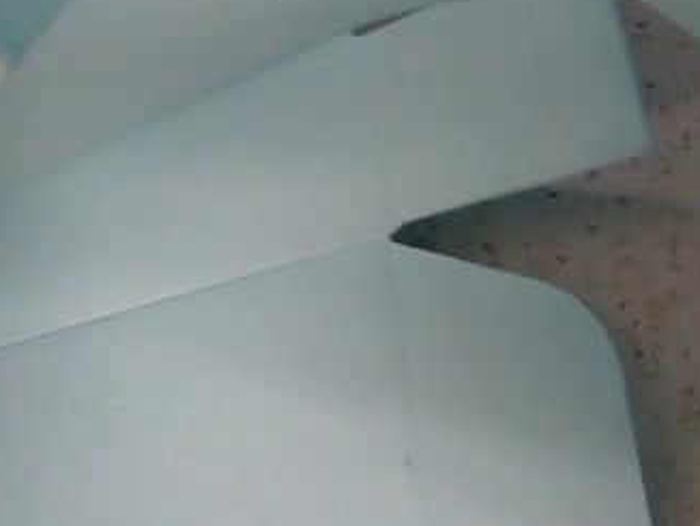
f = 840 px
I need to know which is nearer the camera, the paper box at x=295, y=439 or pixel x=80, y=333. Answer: paper box at x=295, y=439
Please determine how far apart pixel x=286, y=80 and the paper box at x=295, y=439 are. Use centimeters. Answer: 7.9
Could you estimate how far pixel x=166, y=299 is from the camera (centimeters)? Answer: 20.9
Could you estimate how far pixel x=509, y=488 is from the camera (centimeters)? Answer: 16.8
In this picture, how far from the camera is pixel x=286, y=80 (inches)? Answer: 7.3
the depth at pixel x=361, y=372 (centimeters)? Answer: 18.3
